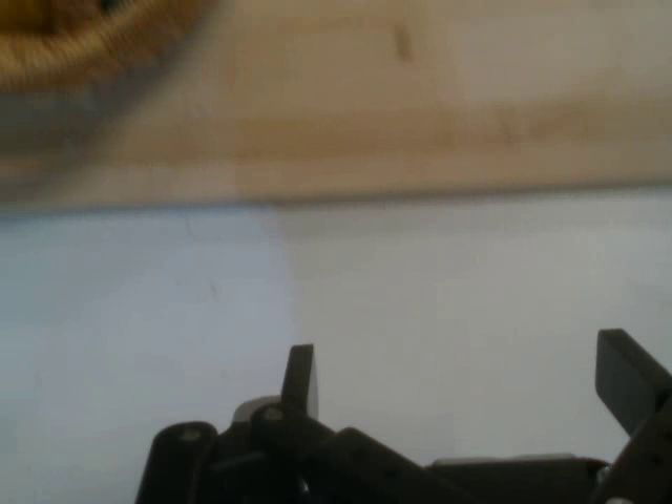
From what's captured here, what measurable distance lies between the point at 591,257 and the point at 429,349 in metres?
0.101

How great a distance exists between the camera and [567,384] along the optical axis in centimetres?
33.5

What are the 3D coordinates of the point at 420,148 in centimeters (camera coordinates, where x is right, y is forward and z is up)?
(4.7, 35.9, 5.8)

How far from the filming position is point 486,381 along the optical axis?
340 millimetres

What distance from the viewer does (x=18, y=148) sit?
14.84 inches

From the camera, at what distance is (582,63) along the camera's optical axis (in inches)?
13.55

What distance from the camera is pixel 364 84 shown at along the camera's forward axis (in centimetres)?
35.4

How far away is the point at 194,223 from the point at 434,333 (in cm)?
15.4

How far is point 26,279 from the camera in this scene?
38.2 cm

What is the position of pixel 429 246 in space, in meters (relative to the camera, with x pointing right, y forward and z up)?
(0.053, 0.359, 0.003)

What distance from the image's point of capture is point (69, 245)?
383 mm

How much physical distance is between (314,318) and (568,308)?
13.8 cm

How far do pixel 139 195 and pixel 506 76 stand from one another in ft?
0.719

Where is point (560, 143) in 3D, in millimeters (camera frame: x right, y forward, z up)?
(123, 352, 60)

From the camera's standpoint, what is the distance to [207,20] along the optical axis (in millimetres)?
351

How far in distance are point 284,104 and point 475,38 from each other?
0.361 feet

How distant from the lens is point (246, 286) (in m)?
0.366

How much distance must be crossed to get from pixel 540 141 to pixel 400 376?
151mm
